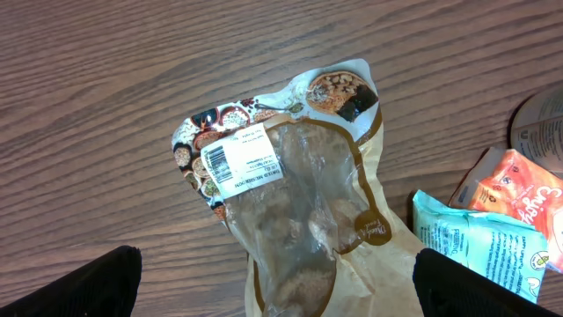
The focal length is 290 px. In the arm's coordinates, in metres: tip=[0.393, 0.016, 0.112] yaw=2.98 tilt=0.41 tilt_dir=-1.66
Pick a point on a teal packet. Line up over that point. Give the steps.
Teal packet: at (465, 246)
Spot straight below the gripper: (283, 207)
Gap right in the picture ≈ 0.112 m
Gap up in the picture ≈ -0.021 m
Picture right, in the arm's axes = (cos(yaw), sin(yaw)) = (cos(2.98), sin(2.98)) = (-0.987, 0.161)
Picture up, in the arm's axes = (-sin(yaw), cos(yaw)) = (-0.161, -0.987)
Move = gap right × picture right + gap up × picture up = 0.112 × (-0.987, 0.161) + (-0.021) × (-0.161, -0.987) = (-0.107, 0.039) m
Target = tip + move = (0.393, 0.016) + (-0.107, 0.039) = (0.286, 0.055) m
Length of the move = √((-0.107)² + 0.039²) = 0.114 m
Lined up already (within 0.02 m)? 0.114 ≥ 0.02, so no
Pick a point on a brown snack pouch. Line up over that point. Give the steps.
Brown snack pouch: at (310, 198)
Spot straight below the gripper: (283, 207)
Gap right in the picture ≈ 0.017 m
Gap up in the picture ≈ 0.007 m
Picture right, in the arm's axes = (cos(yaw), sin(yaw)) = (cos(2.98), sin(2.98)) = (-0.987, 0.161)
Picture up, in the arm's axes = (-sin(yaw), cos(yaw)) = (-0.161, -0.987)
Move = gap right × picture right + gap up × picture up = 0.017 × (-0.987, 0.161) + 0.007 × (-0.161, -0.987) = (-0.018, -0.004) m
Target = tip + move = (0.393, 0.016) + (-0.018, -0.004) = (0.375, 0.012) m
Length of the move = √((-0.018)² + (-0.004)²) = 0.018 m
Lined up already (within 0.02 m)? 0.018 < 0.02, so yes
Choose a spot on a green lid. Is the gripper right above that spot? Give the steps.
Green lid: at (541, 123)
Spot straight below the gripper: (283, 207)
Gap right in the picture ≈ 0.162 m
Gap up in the picture ≈ 0.055 m
Picture right, in the arm's axes = (cos(yaw), sin(yaw)) = (cos(2.98), sin(2.98)) = (-0.987, 0.161)
Picture up, in the arm's axes = (-sin(yaw), cos(yaw)) = (-0.161, -0.987)
Move = gap right × picture right + gap up × picture up = 0.162 × (-0.987, 0.161) + 0.055 × (-0.161, -0.987) = (-0.169, -0.028) m
Target = tip + move = (0.393, 0.016) + (-0.169, -0.028) = (0.224, -0.012) m
Length of the move = √((-0.169)² + (-0.028)²) = 0.171 m
Lined up (within 0.02 m)? 0.171 ≥ 0.02, so no
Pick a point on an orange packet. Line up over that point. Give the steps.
Orange packet: at (519, 198)
Spot straight below the gripper: (283, 207)
Gap right in the picture ≈ 0.149 m
Gap up in the picture ≈ 0.008 m
Picture right, in the arm's axes = (cos(yaw), sin(yaw)) = (cos(2.98), sin(2.98)) = (-0.987, 0.161)
Picture up, in the arm's axes = (-sin(yaw), cos(yaw)) = (-0.161, -0.987)
Move = gap right × picture right + gap up × picture up = 0.149 × (-0.987, 0.161) + 0.008 × (-0.161, -0.987) = (-0.148, 0.016) m
Target = tip + move = (0.393, 0.016) + (-0.148, 0.016) = (0.245, 0.032) m
Length of the move = √((-0.148)² + 0.016²) = 0.149 m
Lined up already (within 0.02 m)? 0.149 ≥ 0.02, so no
